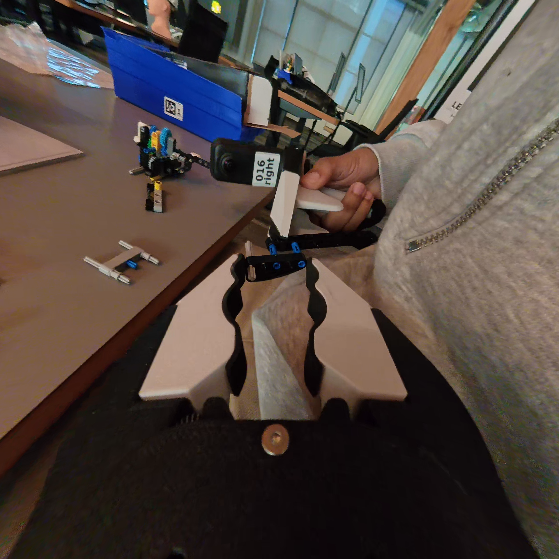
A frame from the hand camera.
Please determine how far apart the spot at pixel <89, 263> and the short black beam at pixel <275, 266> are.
approximately 0.150 m

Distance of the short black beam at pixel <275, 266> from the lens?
approximately 0.147 m

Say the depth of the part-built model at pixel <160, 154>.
approximately 0.324 m

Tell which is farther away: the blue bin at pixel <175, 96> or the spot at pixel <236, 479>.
the blue bin at pixel <175, 96>

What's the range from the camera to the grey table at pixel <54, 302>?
approximately 0.157 m

